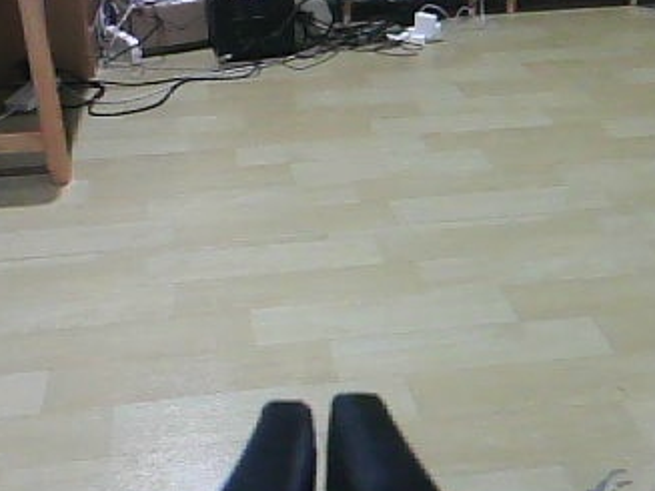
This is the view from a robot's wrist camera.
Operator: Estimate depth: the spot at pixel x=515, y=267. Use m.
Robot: 1.941 m
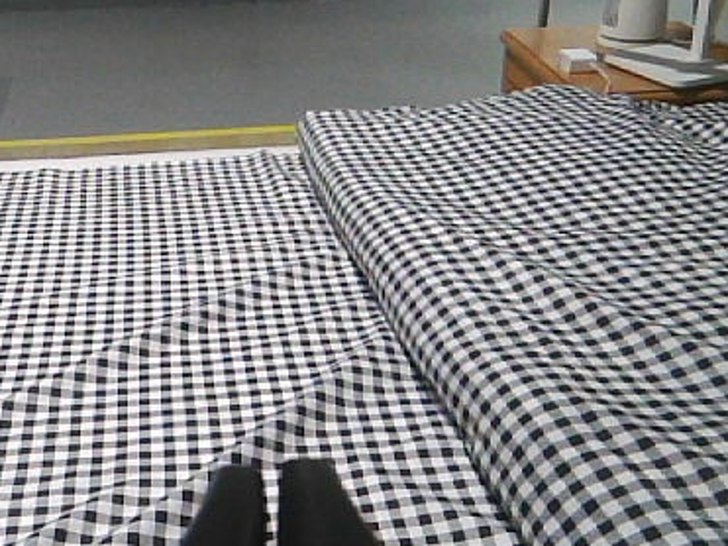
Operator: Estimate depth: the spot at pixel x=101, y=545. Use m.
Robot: 0.719 m
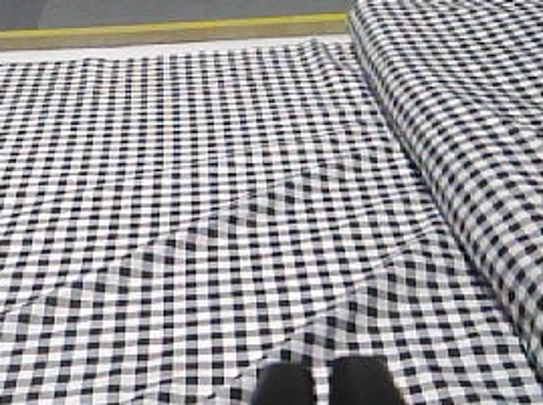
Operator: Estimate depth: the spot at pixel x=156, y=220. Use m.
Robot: 1.048 m
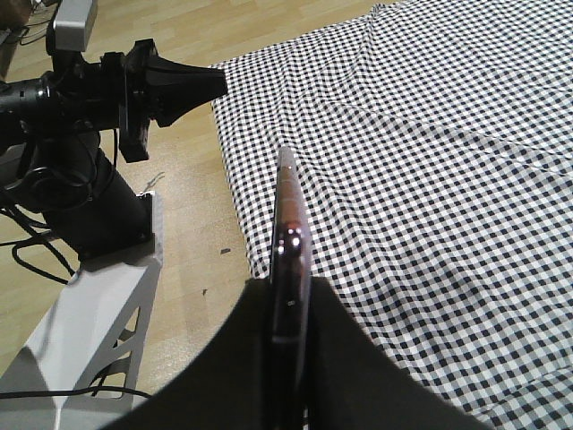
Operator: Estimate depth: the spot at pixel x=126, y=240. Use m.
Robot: 0.536 m
